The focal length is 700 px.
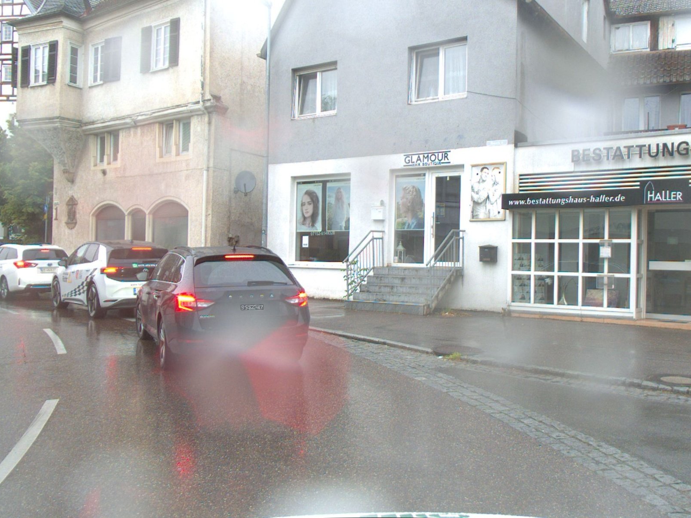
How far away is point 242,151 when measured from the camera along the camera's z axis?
22963 millimetres

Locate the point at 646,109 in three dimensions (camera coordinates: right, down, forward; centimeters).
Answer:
(1021, -484, 2320)

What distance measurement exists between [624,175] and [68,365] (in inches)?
435

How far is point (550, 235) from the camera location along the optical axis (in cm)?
1752

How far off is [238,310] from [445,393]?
8.30 feet

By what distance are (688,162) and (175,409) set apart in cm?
1089

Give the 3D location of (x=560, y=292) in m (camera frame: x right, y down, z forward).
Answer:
(4.57, 0.67, 14.62)

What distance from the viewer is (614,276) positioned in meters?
14.0

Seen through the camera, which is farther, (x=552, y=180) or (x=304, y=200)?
(x=304, y=200)

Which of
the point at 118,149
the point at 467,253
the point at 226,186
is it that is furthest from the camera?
the point at 118,149

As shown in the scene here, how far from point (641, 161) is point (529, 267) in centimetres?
318

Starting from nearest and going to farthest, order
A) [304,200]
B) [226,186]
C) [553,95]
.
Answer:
1. [553,95]
2. [304,200]
3. [226,186]

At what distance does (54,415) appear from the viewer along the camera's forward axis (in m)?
6.60

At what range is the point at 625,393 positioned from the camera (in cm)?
767

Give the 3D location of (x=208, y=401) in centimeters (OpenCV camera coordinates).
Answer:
(-154, 153, 793)

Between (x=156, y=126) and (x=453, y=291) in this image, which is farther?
(x=156, y=126)

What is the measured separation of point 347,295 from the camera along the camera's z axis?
1841 centimetres

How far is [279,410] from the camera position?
832cm

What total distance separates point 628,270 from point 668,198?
6.42ft

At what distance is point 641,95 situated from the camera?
23245mm

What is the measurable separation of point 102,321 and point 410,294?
6.46 metres

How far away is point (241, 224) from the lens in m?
23.0

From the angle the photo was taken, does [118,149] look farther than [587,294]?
Yes
